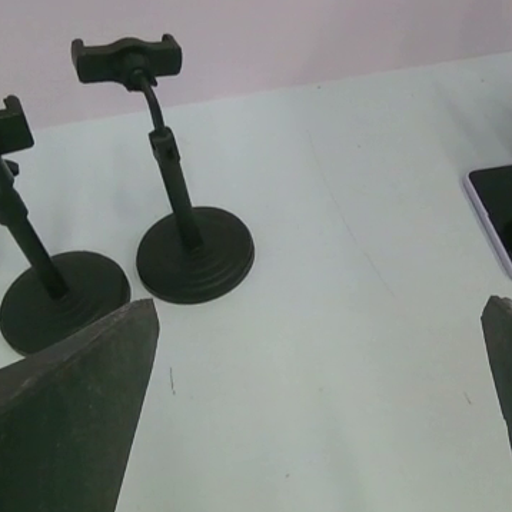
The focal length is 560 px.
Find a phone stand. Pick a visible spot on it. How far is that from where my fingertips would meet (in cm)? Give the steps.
Where the fingertips would meet: at (321, 295), depth ≈ 14.9 cm
Phone stand: at (195, 256), depth ≈ 52.1 cm
Forward = object depth - fingertip depth = 52.1 - 14.9 = 37.2 cm
Right of the fingertips ≈ -12.2 cm
Down from the fingertips ≈ 0.8 cm
Total distance = sqrt(forward^2 + right^2 + down^2) = sqrt(37.2^2 + (-12.2)^2 + 0.8^2) = 39.2 cm
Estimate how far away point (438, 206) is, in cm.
58.0
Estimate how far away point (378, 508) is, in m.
0.389
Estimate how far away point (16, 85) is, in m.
0.639
